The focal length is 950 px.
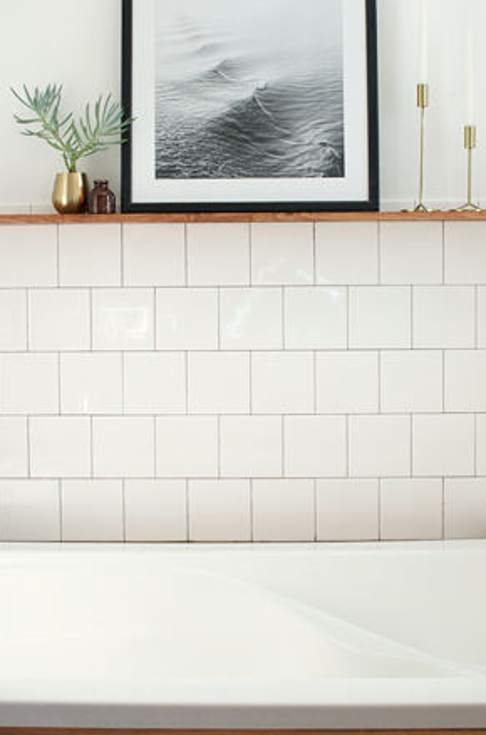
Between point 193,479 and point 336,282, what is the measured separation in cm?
59

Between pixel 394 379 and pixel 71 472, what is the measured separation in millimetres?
826

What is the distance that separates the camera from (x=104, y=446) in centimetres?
236

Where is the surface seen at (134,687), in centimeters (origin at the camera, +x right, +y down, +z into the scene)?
(-16, 48, 148)

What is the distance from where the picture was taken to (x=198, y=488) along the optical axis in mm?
2360

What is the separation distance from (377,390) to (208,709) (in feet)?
3.50

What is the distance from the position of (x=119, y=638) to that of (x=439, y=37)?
5.17 ft

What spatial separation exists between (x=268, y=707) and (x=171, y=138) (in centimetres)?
133

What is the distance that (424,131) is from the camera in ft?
7.45

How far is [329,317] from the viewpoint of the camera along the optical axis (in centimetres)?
231

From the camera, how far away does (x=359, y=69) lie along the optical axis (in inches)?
86.7

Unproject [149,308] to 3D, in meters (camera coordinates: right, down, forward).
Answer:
(-0.23, -0.15, 2.32)

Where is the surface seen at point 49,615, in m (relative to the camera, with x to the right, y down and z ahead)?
(-0.42, 0.53, 2.13)

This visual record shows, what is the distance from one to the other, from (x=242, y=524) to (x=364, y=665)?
1.48 feet

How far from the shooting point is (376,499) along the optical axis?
7.72 ft

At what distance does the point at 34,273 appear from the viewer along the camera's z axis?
7.64ft

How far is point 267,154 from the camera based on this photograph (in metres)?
2.23

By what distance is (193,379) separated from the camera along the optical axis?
2338 mm
